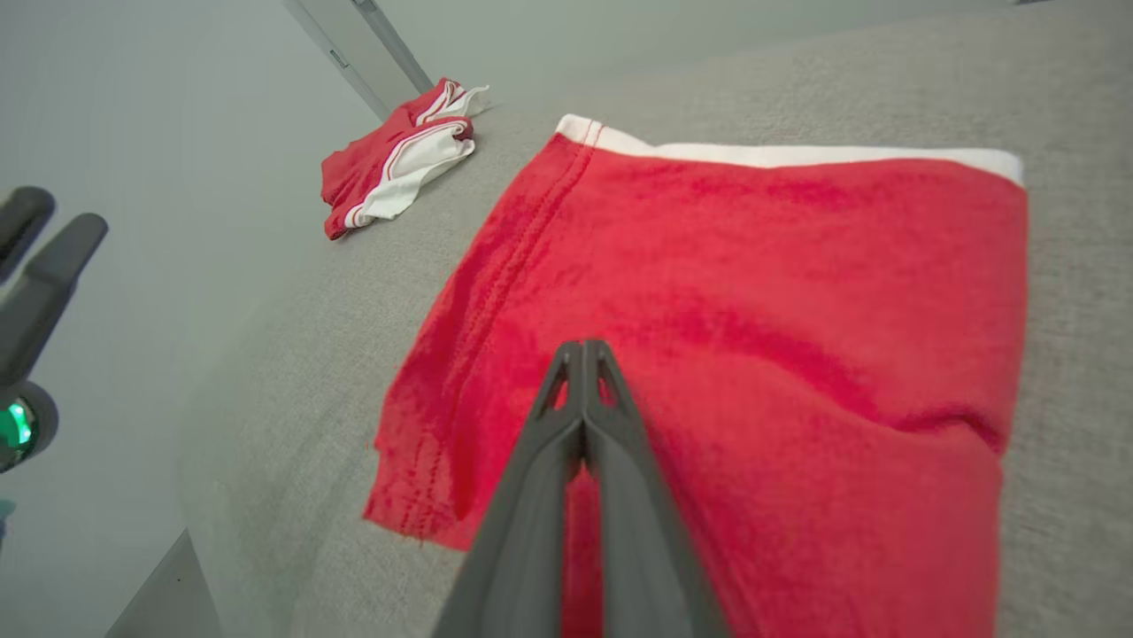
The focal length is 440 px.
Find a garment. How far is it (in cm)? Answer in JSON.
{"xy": [375, 174], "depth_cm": 42.0}
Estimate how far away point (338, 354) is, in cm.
29.5
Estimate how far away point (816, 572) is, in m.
0.084
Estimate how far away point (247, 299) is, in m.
0.795
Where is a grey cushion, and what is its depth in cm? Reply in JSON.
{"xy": [1005, 78], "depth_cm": 17.4}
